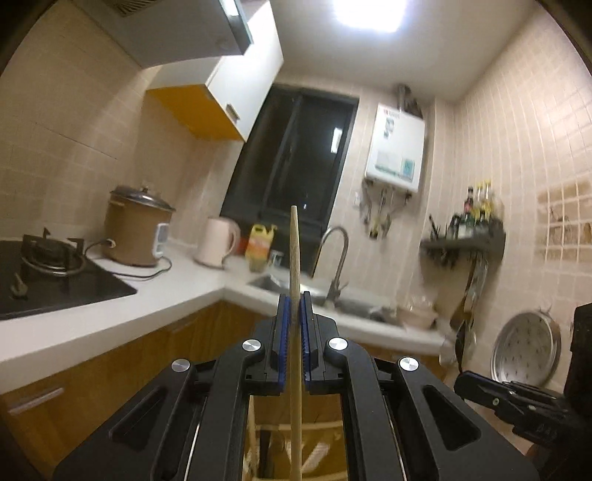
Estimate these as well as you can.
Distance between the brown cooker located at column 135, row 229 and the kettle located at column 217, row 242 please
A rough figure will do.
=> Measured in 3D, the distance from the brown cooker located at column 135, row 229 to the kettle located at column 217, row 242 is 44 cm.
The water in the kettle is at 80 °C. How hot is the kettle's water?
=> The water in the kettle is at 80 °C.
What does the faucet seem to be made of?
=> Shiny metal
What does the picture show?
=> A black gripper holds a thin wooden stick upright in a kitchen with white counters, a stove, a sink and tiled walls.
